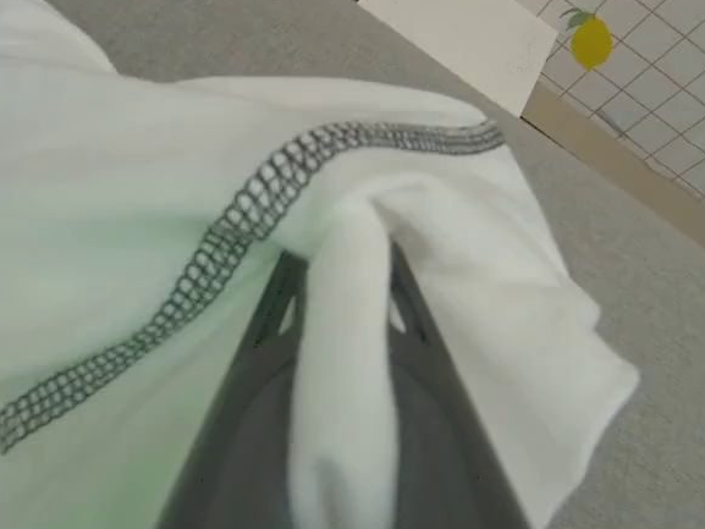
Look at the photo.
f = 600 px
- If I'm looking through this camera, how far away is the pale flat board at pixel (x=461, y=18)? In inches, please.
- Roughly 27.3 in from the viewpoint.
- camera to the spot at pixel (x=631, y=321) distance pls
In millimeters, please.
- Somewhere near 275 mm.
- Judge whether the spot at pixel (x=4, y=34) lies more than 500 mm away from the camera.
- No
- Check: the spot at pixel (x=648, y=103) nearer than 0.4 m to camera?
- No
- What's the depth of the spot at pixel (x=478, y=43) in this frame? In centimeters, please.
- That's 68.5 cm.
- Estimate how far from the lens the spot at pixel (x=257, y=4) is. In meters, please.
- The camera is 0.277 m from the spot at pixel (x=257, y=4).
